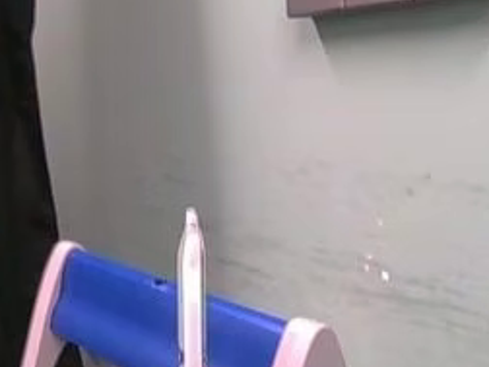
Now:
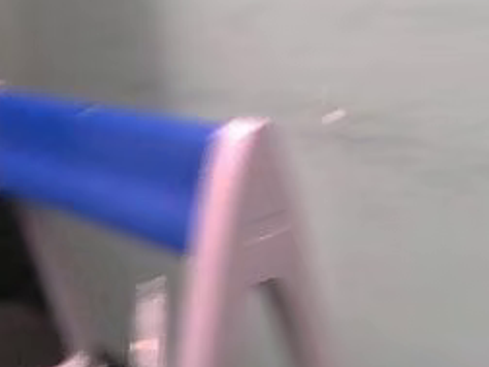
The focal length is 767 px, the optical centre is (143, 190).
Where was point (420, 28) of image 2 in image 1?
[468, 204]
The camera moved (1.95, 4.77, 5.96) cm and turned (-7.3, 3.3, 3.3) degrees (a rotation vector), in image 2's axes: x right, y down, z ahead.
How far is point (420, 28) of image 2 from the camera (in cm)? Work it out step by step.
Same point in image 1: (468, 204)
Lens distortion: small
Corrected for the turn = (468, 204) rotated by (7.3, -3.3, -3.3) degrees = (417, 89)
Shift in y = 89 - 28 = 61 px
Pixels from centre = 89 - 190 = -101 px
Depth = (focal length * move down - pixels from centre * move ahead) / shift = (767 * 4.77 - (-101) * 5.96) / 61 = (3658.59 - (-601.96)) / 61 = 4260.55 / 61 = 69.8 cm
